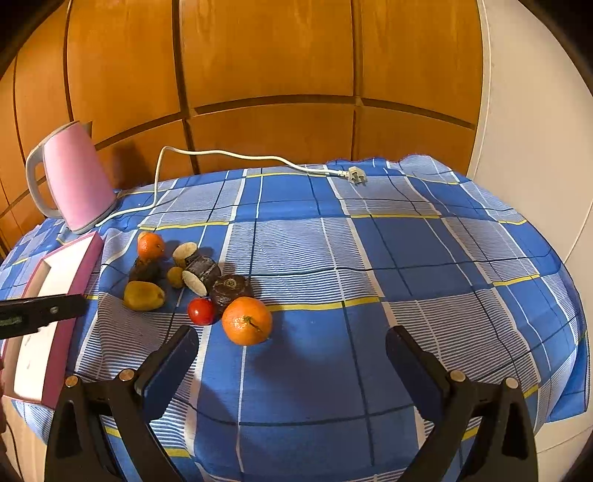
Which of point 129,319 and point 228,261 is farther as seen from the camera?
point 228,261

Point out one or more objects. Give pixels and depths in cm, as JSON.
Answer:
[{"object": "loose plug", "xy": [355, 174], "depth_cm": 40.1}, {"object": "tomato", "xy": [201, 312], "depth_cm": 18.9}]

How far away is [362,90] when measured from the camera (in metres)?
0.384

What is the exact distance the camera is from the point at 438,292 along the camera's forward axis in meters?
0.214

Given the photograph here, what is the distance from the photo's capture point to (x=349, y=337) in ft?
0.609

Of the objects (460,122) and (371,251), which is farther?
(460,122)

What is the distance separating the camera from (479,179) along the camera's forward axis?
0.472 meters

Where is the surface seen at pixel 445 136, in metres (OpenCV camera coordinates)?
(0.412, -0.326, 0.443)

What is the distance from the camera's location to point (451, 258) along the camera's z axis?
253mm

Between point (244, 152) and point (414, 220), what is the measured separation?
1.266 feet

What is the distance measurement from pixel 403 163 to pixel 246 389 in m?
0.574

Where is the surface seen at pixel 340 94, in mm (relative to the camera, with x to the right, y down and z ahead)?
(105, -356, 392)

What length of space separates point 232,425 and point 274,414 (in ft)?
0.106

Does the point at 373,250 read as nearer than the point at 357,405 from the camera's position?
No

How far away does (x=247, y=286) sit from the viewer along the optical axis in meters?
0.210

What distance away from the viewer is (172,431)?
0.115 metres

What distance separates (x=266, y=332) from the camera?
175 millimetres

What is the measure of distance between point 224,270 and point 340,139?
404 mm
